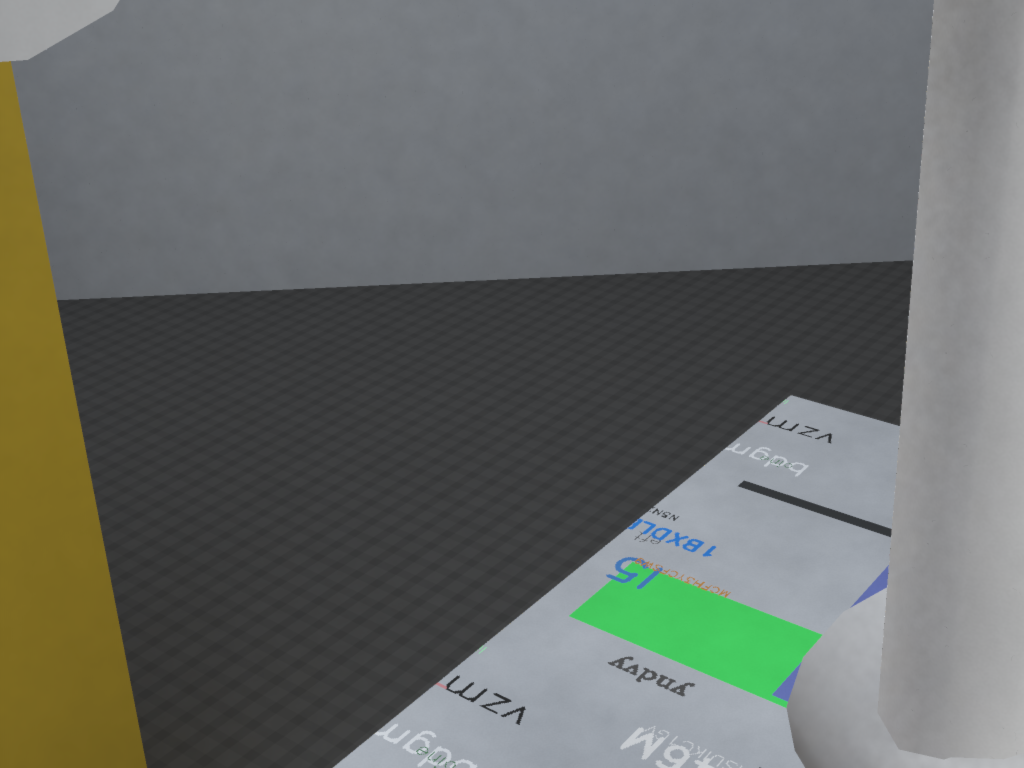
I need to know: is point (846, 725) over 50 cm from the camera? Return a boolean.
false
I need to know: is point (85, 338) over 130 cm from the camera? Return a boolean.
true
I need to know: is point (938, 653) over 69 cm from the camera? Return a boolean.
false
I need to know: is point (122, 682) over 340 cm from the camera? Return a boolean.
false
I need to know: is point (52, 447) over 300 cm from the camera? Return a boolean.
false
